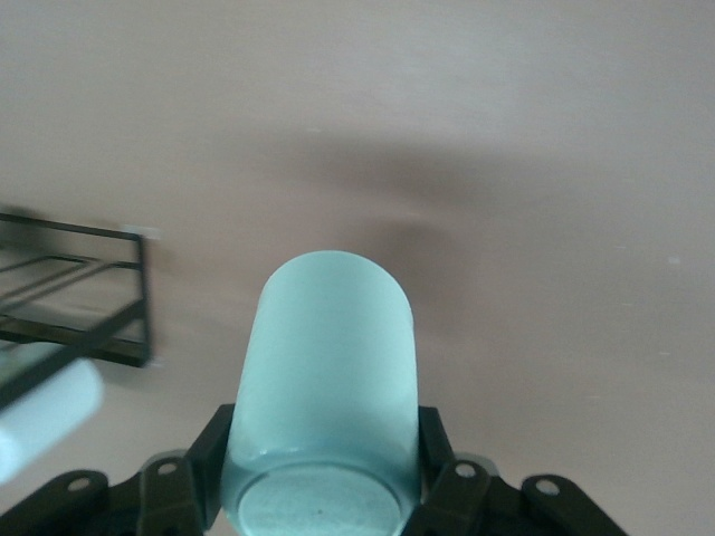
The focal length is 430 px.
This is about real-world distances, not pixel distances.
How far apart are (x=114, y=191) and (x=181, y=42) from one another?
5.31 inches

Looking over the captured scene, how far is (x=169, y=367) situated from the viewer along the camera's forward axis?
41.9 cm

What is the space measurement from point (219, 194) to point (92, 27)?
0.151 metres

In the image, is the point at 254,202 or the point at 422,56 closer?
the point at 422,56

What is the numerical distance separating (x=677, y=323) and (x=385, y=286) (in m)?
0.291

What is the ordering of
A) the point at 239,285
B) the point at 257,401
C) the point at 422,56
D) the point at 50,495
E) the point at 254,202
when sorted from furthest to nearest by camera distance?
the point at 239,285
the point at 254,202
the point at 422,56
the point at 257,401
the point at 50,495

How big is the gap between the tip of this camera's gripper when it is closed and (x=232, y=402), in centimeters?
29.1

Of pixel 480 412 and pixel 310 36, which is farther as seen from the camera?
pixel 480 412

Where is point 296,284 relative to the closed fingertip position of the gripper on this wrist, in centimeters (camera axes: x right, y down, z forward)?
(-1.4, -5.4, 0.3)

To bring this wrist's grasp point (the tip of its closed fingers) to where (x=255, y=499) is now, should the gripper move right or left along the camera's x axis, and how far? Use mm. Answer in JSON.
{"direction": "left", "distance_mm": 18}

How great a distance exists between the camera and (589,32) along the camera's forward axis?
0.914ft

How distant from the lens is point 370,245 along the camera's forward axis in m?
0.349

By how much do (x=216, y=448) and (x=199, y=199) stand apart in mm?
266

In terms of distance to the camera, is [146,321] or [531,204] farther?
[146,321]

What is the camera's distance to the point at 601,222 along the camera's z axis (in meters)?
0.318

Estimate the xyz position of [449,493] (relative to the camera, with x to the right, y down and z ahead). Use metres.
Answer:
(0.021, 0.054, 0.103)

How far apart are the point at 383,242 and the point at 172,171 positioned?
0.181 metres

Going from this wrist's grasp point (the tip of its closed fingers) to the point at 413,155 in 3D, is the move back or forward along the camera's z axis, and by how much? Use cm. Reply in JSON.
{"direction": "forward", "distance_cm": 15.7}

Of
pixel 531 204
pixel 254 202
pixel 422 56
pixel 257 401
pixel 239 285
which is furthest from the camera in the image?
pixel 239 285

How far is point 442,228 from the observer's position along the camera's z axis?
13.24 inches

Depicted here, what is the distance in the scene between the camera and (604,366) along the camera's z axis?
0.357 meters

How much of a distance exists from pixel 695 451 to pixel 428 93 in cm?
38.0

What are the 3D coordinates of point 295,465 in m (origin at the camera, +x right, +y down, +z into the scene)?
(-0.017, 0.051, 0.112)

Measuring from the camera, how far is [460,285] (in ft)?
1.149

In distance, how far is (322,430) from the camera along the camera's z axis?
0.114m

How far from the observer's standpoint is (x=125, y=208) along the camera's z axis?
1.202ft

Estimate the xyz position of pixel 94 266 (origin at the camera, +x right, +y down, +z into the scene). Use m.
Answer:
(-0.239, -0.003, 0.386)
